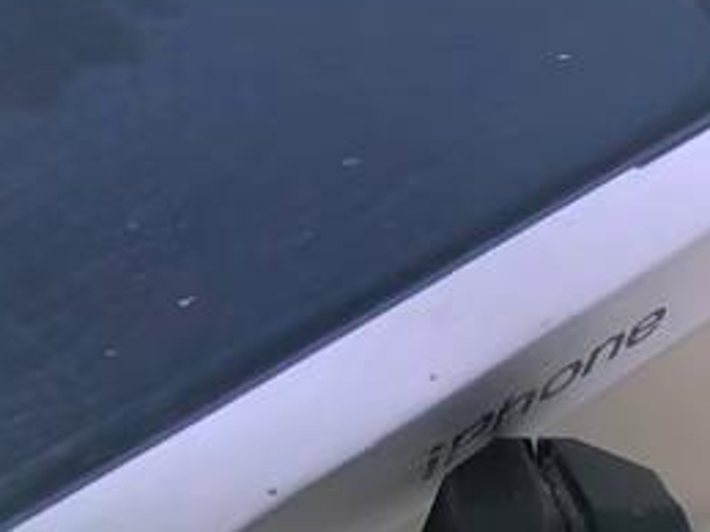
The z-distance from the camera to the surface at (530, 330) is 8 centimeters.
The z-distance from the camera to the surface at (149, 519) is 7 centimeters.
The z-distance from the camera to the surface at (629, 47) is 10 centimeters.
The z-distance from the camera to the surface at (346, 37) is 10 centimeters.
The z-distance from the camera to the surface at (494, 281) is 9 centimeters.
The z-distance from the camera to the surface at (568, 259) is 9 centimeters.
